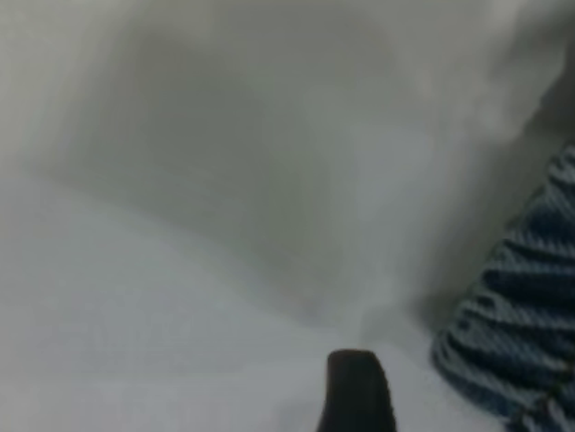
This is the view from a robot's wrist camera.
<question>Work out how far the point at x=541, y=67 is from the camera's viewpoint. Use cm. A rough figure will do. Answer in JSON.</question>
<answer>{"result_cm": 13}</answer>
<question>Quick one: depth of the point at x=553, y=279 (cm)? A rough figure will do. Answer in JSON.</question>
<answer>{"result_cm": 12}</answer>
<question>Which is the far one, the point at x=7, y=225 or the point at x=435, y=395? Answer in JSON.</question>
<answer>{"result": "point at x=435, y=395"}</answer>
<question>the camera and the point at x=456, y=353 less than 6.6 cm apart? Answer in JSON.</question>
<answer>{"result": false}</answer>
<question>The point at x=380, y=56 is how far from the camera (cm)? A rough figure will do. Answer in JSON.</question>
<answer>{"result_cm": 13}</answer>
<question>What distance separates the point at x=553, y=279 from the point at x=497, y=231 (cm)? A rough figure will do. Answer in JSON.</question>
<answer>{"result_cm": 2}</answer>
